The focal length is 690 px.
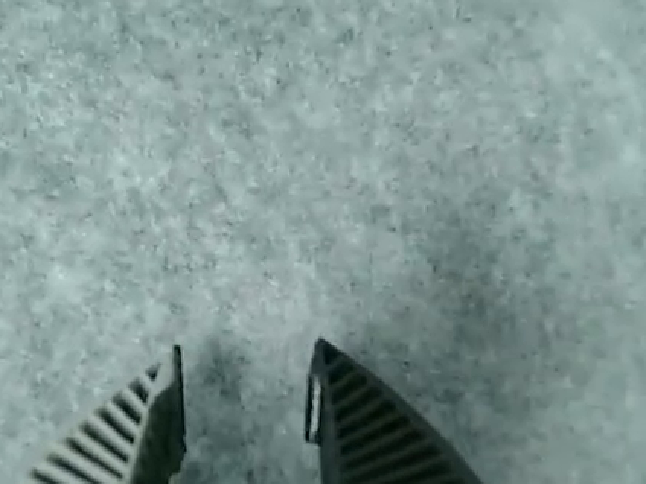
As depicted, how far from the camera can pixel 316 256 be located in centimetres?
13.9

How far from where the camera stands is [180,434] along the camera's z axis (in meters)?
0.119

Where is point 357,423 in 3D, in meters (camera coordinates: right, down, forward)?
(0.005, 0.028, 0.105)

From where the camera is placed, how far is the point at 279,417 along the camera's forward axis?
0.136 m

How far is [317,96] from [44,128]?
53 mm

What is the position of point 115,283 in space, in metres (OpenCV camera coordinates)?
(-0.039, 0.008, 0.128)

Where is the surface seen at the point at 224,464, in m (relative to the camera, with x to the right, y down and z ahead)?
(-0.019, 0.044, 0.133)

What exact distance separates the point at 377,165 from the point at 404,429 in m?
0.059

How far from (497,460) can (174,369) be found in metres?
0.075

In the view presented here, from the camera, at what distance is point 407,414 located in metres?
0.106

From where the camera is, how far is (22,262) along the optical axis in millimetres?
123

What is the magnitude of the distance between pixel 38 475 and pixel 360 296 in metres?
0.073

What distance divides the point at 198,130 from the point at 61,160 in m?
0.027

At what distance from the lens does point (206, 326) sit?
132 millimetres

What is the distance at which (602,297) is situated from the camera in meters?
0.155

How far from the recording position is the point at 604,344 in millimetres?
155

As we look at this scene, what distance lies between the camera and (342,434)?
103 mm

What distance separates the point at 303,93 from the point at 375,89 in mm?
15
